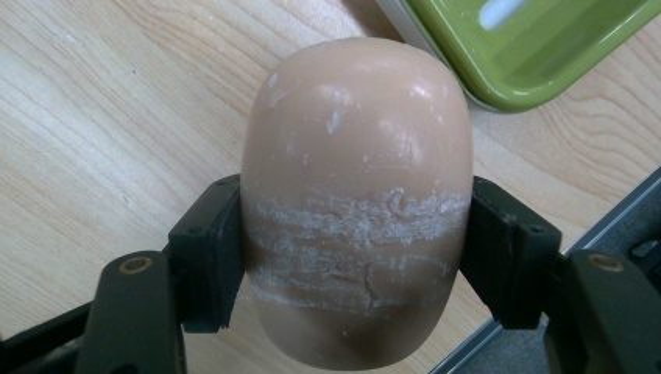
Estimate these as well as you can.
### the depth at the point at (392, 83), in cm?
6.7 cm

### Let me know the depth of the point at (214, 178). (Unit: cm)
14.5 cm

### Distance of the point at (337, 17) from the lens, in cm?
13.0 cm

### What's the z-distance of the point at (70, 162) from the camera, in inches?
5.5 in

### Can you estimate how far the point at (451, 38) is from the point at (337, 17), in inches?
1.8 in

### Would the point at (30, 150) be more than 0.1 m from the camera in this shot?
yep

